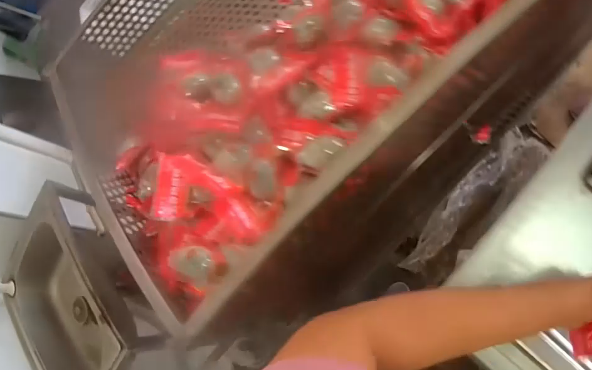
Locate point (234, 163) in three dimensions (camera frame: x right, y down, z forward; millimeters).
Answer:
(-79, -28, 489)

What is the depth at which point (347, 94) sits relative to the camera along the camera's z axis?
0.461 metres

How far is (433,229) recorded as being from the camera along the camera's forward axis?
3.875 ft

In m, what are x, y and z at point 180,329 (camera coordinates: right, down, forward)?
(-0.138, 0.157, 0.406)

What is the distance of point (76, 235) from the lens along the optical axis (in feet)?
2.841

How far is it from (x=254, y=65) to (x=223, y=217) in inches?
8.29

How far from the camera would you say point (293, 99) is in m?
0.500

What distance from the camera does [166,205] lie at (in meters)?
0.496

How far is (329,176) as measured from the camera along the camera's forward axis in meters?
0.386

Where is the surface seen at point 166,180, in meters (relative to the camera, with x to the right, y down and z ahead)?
(-0.175, -0.009, 0.502)

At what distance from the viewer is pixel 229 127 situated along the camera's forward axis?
1.696 feet

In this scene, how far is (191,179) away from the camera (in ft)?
1.680

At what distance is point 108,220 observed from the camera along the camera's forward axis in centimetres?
48.8
